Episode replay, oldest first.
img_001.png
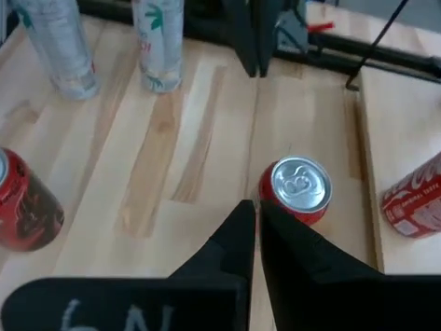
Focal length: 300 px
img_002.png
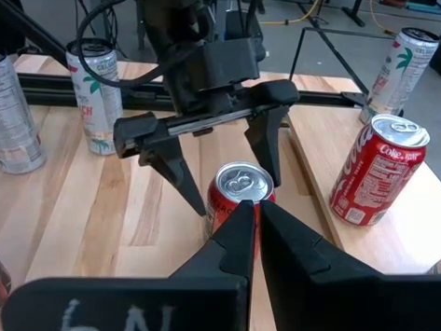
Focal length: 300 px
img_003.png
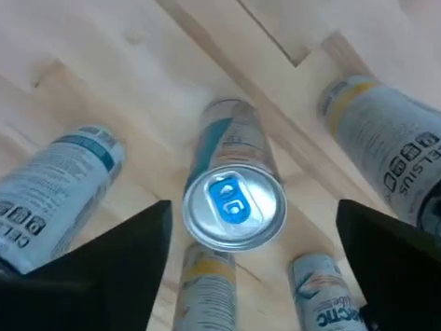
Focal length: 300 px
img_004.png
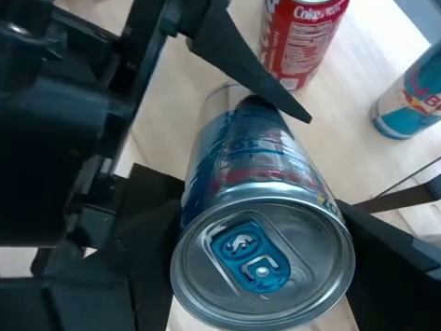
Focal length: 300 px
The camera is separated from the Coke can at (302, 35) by 22.9 cm.
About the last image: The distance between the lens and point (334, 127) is 31.0 cm.
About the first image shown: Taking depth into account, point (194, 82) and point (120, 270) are 27.9 cm apart.
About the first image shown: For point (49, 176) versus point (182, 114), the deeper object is point (182, 114).
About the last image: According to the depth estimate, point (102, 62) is 12.0 cm from the camera.
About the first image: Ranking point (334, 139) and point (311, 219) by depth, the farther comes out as point (334, 139).
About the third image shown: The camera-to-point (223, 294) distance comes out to 27.0 cm.
